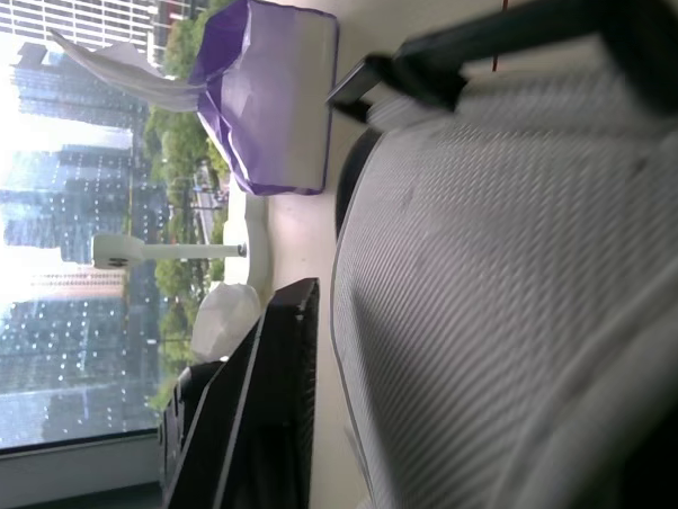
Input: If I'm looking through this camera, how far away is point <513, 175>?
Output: 7.0 centimeters
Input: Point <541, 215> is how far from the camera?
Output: 6.8 centimeters
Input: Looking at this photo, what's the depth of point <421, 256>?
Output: 8.0 centimeters
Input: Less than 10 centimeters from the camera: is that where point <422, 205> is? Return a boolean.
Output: True
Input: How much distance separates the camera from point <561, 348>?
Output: 6.2 centimeters
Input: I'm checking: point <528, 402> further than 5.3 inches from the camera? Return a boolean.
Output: False
